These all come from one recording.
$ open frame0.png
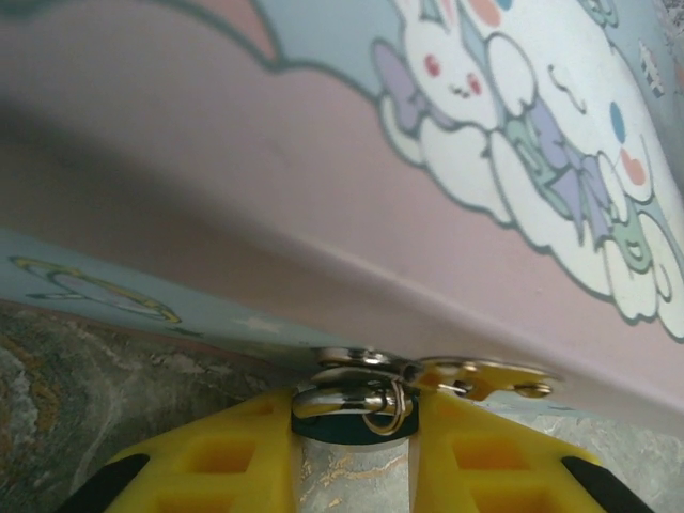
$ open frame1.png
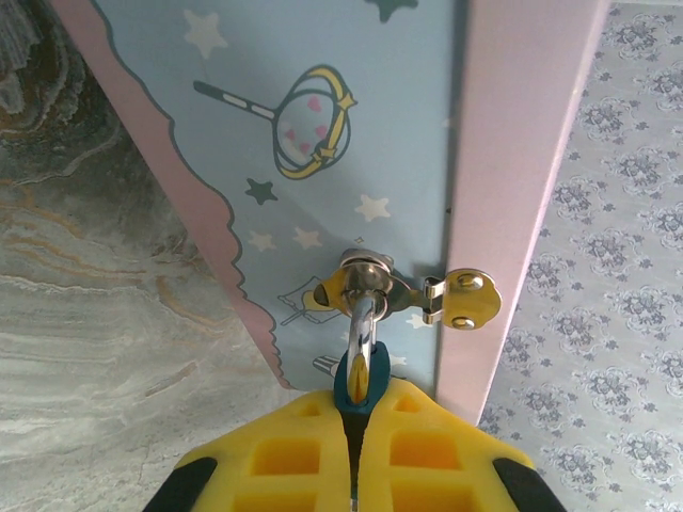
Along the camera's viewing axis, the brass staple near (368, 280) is 0.088 m out.
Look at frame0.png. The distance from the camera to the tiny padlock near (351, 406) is 0.076 m.
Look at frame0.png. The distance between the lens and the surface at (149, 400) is 0.084 m.
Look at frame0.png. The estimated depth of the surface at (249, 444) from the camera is 0.070 m.
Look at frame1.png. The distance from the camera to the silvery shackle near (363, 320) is 0.085 m.
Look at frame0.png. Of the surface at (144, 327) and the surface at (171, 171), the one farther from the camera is the surface at (144, 327).
